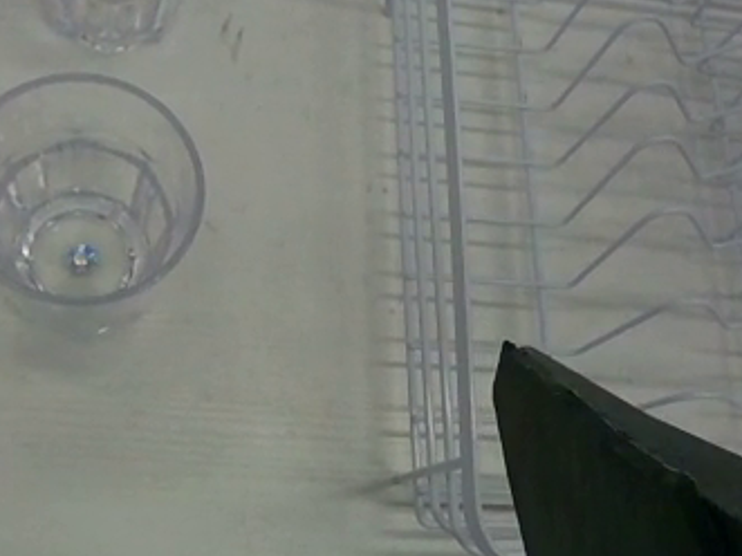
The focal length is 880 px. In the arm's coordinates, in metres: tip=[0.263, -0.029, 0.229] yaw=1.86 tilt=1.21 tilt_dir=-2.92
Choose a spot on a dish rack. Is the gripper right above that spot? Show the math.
Dish rack: at (615, 209)
Where the gripper would land: (148, 515)
Gap right in the image ≈ 0.220 m
Gap up in the image ≈ 0.148 m
Image right, in the arm's axes = (cos(yaw), sin(yaw)) = (cos(1.86), sin(1.86)) = (-0.285, 0.958)
Image up, in the arm's axes = (-sin(yaw), cos(yaw)) = (-0.958, -0.285)
Move = gap right * image right + gap up * image up = 0.220 * (-0.285, 0.958) + 0.148 * (-0.958, -0.285) = (-0.204, 0.169) m
Target = tip + move = (0.263, -0.029) + (-0.204, 0.169) = (0.059, 0.140) m
Length of the move = sqrt((-0.204)^2 + 0.169^2) = 0.265 m
Lined up (within 0.02 m)? 0.265 >= 0.02, so no
